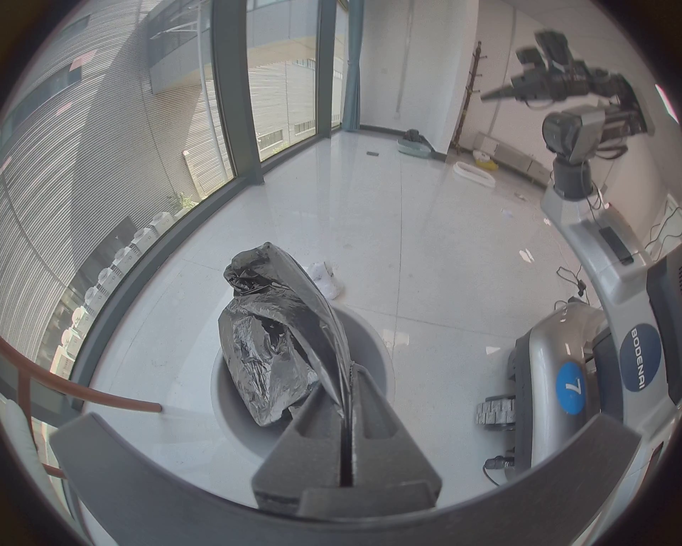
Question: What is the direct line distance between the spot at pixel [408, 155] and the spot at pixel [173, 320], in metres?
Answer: ~2.253 metres

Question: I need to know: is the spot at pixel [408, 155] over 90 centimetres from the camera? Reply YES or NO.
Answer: YES

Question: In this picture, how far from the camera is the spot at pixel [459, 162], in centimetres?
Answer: 161.6 centimetres, roughly.

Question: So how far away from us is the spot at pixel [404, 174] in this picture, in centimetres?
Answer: It's roughly 125.6 centimetres from the lens.

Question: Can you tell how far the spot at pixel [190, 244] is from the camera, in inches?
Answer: About 26.6 inches from the camera.

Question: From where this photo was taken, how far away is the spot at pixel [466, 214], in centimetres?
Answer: I'd estimate 95.3 centimetres.

